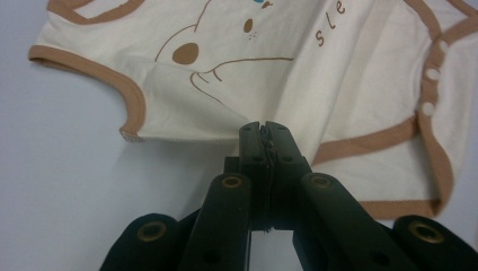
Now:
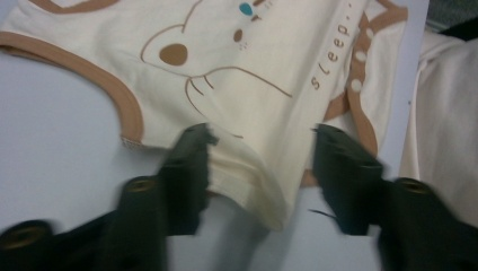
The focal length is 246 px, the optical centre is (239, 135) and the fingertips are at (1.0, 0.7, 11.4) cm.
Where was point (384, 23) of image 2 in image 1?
[462, 33]
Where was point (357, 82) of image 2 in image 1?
[429, 106]
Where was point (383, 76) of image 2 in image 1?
[460, 96]
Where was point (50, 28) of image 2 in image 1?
[75, 39]
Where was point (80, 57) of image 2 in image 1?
[101, 64]
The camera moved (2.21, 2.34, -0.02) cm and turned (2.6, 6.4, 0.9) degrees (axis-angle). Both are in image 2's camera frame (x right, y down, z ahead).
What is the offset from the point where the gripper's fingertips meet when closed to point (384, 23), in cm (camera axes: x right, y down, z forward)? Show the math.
Match in image 1: (462, 33)
Lens distortion: small
With the camera's turn undone = (462, 33) rotated by (-2.6, -6.4, -0.9) degrees = (412, 51)
Disparity in x = 412 - 384 = 28 px
Pixels from centre = 412 - 239 = 173 px
Depth = (focal length × move right - pixels from centre × move ahead) / disparity = (246 × 2.21 - 173 × (-0.02)) / 28 = (543.66 - (-3.46)) / 28 = 547.12 / 28 = 19.5 cm
Right of the camera ≈ 11.7 cm
Down from the camera ≈ -9.0 cm
Offset = (right, down, depth) - fingertips = (11.7, -9.0, 19.5) - (1.0, 0.7, 11.4) = (10.7, -9.7, 8.1) cm
If I closed now, would that point be between the fingertips? no
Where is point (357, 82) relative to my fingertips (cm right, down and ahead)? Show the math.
Match in image 1: (429, 106)
Lens distortion: small
With the camera's turn undone = (429, 106) rotated by (-2.6, -6.4, -0.9) degrees = (387, 116)
Disparity in y = 116 - 82 = 34 px
Pixels from centre = 116 - 135 = -19 px
Depth = (focal length × move down - pixels from centre × move ahead) / disparity = (246 × 2.34 - (-19) × (-0.02)) / 34 = (575.64 - 0.38) / 34 = 575.26 / 34 = 16.9 cm
Right of the camera = (x - centre x) × depth / focal length = (357 - 239) × 16.9 / 246 = 8.1 cm
Down from the camera = (y - centre y) × depth / focal length = (82 - 135) × 16.9 / 246 = -3.6 cm
Offset = (right, down, depth) - fingertips = (8.1, -3.6, 16.9) - (1.0, 0.7, 11.4) = (7.1, -4.3, 5.5) cm
If I closed now, would that point be between the fingertips? no
